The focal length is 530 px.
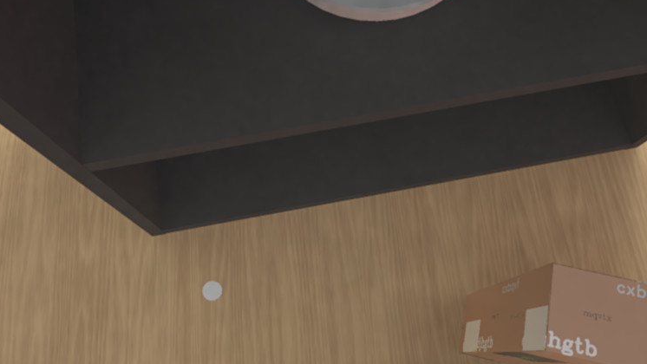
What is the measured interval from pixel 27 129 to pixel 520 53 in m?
0.325

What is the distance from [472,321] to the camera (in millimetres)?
493

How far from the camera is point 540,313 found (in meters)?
0.345

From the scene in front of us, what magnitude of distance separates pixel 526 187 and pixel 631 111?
13.3 centimetres

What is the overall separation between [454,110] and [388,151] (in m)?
0.089

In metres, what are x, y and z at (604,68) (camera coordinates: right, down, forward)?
(0.196, -0.079, 0.376)

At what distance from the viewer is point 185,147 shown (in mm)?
354

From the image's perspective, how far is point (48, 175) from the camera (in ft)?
1.852

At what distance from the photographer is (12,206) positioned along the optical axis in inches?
21.76

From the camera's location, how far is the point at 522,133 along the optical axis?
575 mm

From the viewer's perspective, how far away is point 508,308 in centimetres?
40.5

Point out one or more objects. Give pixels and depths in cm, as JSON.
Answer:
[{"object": "coin", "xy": [212, 290], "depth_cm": 52.8}]

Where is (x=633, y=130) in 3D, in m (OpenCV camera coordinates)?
(0.325, -0.054, 0.566)

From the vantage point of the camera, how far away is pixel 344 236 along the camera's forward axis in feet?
1.806

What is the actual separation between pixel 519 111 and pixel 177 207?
38.3cm
